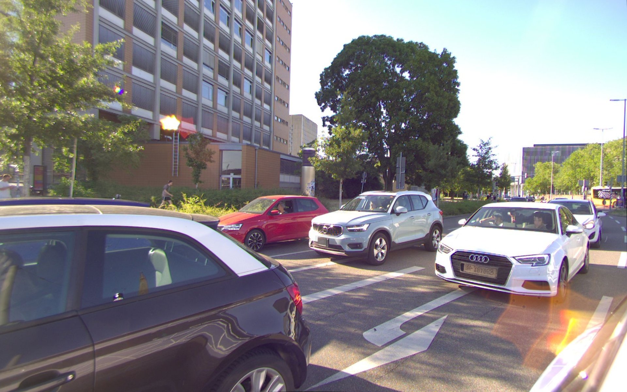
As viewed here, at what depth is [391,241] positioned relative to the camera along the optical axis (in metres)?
7.45

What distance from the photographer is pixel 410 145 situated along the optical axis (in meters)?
31.9

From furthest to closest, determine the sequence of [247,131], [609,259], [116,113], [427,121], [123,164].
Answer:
[247,131]
[427,121]
[116,113]
[123,164]
[609,259]

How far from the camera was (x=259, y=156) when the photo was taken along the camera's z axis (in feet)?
95.7

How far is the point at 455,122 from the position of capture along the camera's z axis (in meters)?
33.2

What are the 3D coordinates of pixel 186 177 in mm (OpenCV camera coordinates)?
(-10808, -1263, 28472)

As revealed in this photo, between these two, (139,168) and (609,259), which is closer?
(609,259)

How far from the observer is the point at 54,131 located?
7.58 meters

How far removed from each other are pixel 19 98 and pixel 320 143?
1090cm

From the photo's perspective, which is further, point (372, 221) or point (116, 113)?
point (116, 113)

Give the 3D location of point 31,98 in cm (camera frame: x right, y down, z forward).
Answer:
(-670, -218, 781)

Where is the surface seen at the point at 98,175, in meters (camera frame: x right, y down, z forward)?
(-16.72, -1.25, 25.65)

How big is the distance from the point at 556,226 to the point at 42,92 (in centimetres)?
1119

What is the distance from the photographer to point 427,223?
8566mm

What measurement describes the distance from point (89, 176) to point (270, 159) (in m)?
14.7

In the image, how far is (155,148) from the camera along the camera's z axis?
95.5ft

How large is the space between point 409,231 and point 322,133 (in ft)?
27.1

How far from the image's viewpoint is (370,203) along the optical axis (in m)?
9.22

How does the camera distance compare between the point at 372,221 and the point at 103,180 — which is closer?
the point at 372,221

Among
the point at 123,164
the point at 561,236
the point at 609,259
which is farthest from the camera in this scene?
the point at 123,164

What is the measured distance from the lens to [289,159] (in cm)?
3551

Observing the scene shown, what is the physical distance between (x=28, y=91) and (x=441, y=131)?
114 ft

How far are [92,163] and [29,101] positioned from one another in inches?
796
